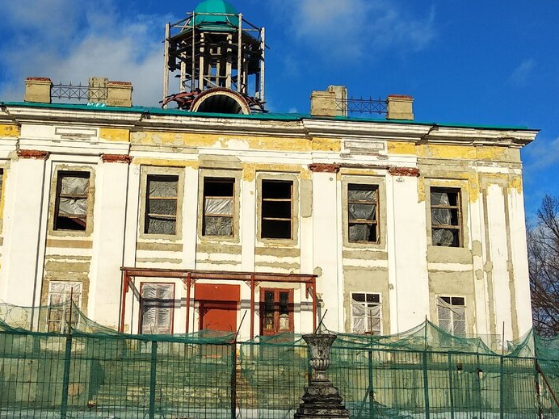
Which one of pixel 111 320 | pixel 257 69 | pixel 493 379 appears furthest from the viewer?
pixel 257 69

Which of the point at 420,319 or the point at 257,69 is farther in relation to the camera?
the point at 257,69

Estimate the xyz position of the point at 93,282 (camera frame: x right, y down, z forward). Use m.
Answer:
(-6.16, 2.41, 24.08)

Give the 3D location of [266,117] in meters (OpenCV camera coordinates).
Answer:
(-0.46, -3.28, 26.45)

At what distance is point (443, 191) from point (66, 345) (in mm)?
16738

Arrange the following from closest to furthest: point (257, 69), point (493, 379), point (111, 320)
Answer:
point (493, 379)
point (111, 320)
point (257, 69)

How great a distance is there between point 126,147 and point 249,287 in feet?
21.1

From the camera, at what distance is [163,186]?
25.8m

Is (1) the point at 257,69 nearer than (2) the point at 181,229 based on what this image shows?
No

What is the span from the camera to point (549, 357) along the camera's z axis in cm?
2059

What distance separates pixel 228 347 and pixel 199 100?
54.9ft

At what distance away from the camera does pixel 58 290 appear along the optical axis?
24.0 metres

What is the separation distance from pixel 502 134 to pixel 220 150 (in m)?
10.2

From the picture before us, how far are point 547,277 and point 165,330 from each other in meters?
29.9

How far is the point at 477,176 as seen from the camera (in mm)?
27495

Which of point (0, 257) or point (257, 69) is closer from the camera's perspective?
point (0, 257)

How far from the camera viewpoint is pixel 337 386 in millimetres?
17598

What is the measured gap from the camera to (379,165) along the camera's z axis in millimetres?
26666

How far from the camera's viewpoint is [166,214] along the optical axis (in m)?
25.5

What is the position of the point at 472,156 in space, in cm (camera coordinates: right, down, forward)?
(692, -193, 2760)

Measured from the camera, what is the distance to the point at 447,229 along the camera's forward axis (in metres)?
27.3

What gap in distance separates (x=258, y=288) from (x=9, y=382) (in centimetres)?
1117

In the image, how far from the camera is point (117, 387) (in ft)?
51.3
